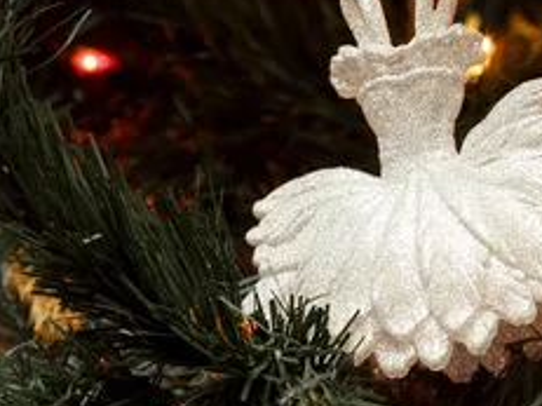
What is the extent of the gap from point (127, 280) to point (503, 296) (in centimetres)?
12

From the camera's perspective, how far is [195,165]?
714mm

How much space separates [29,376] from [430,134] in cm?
16

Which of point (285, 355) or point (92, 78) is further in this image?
point (92, 78)

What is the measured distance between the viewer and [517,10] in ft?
2.34

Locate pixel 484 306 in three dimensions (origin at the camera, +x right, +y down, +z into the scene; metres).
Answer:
(0.07, 0.03, 0.45)

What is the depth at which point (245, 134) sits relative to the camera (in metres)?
0.71

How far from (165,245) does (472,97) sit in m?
0.22

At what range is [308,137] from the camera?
687mm

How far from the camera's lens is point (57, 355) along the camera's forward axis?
0.50 metres

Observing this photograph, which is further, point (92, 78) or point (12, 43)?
point (92, 78)

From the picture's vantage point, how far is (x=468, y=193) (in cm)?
47

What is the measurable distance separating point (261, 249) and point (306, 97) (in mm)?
209

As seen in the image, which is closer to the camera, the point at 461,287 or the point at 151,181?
the point at 461,287

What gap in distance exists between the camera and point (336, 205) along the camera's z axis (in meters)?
0.49

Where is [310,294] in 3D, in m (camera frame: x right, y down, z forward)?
(0.01, 0.03, 0.48)

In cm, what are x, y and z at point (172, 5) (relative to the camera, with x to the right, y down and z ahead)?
(-5, -10, 72)

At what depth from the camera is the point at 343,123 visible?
684 millimetres

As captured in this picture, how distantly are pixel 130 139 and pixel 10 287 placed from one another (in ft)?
0.30

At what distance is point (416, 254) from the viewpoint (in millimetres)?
460

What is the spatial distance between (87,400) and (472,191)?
14 centimetres
